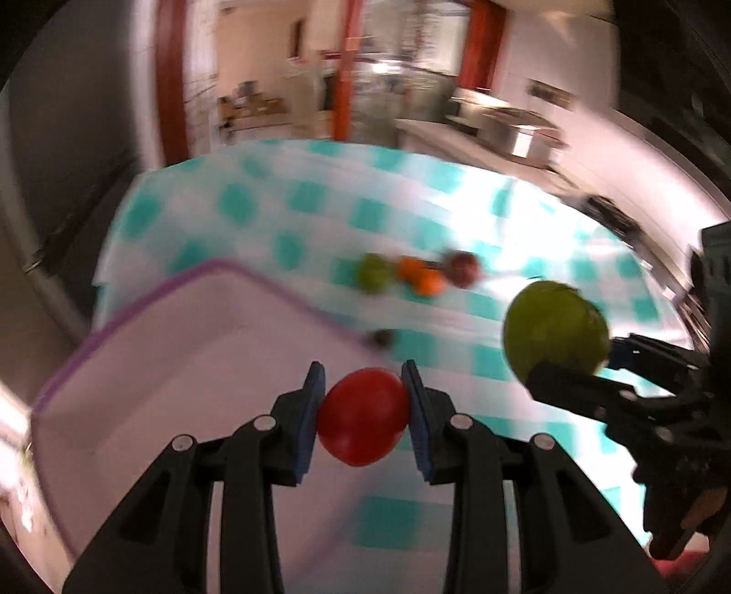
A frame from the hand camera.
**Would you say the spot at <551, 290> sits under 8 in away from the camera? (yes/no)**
Yes.

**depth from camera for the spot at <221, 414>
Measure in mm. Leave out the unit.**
270

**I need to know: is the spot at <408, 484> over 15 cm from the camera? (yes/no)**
Yes.

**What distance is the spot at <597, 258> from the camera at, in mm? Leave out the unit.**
429

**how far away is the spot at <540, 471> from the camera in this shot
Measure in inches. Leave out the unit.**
2.1

